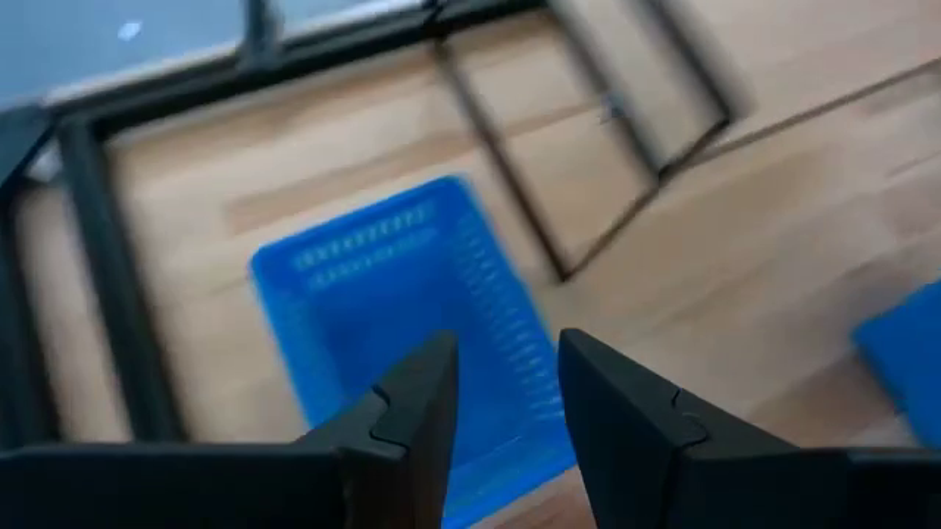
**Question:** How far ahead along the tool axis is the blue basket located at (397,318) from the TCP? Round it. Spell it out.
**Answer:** sixteen centimetres

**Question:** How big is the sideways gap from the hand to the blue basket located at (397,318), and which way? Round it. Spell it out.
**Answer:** left six centimetres

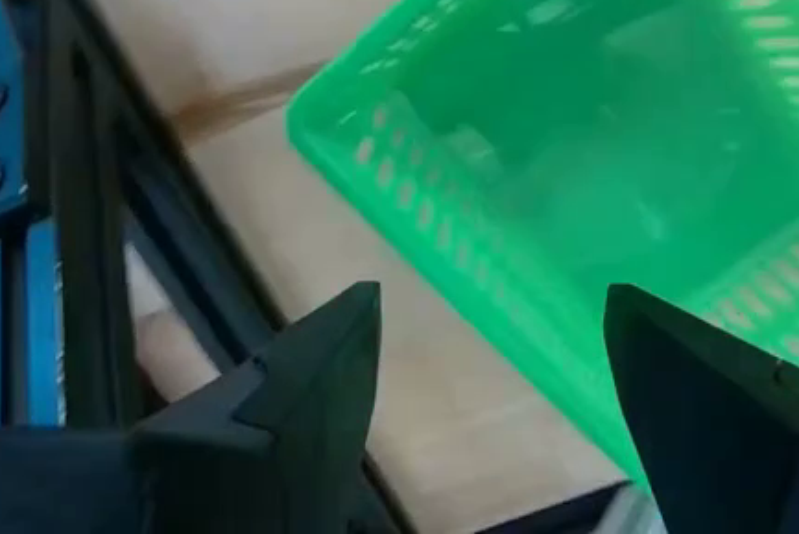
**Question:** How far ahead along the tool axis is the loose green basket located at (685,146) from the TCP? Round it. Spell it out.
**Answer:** eight centimetres

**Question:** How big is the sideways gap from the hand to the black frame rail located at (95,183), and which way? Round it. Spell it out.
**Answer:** left nine centimetres

